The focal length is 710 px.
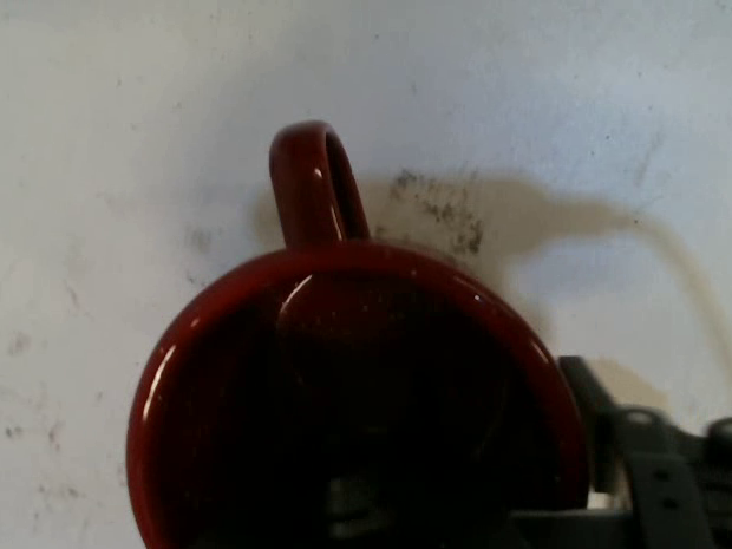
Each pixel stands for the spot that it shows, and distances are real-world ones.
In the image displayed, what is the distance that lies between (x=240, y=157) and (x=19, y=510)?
154 mm

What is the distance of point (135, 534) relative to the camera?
0.854 feet

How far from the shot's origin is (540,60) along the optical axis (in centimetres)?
22.0

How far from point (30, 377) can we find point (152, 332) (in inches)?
1.93

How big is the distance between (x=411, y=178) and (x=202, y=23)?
3.31 inches

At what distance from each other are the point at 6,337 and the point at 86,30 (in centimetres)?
11.0

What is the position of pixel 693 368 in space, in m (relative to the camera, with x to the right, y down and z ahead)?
(0.103, 0.030, 0.226)

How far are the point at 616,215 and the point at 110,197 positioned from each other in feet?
0.545

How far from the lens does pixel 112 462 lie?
0.844 ft

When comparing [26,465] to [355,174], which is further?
[26,465]

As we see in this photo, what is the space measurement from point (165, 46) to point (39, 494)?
16.6 centimetres

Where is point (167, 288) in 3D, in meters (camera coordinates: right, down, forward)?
(-0.068, 0.005, 0.246)

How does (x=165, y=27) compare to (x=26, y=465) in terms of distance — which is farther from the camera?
(x=26, y=465)

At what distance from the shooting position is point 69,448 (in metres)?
0.259

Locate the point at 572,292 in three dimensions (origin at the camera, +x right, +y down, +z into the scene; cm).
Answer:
(6.6, 0.6, 22.8)

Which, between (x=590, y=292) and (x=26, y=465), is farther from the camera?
(x=26, y=465)

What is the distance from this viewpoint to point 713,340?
22.5cm

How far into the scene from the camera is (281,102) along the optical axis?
0.232 metres

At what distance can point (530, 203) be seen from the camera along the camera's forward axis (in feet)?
0.741

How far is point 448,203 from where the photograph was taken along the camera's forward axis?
229 mm

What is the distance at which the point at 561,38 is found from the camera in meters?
0.218
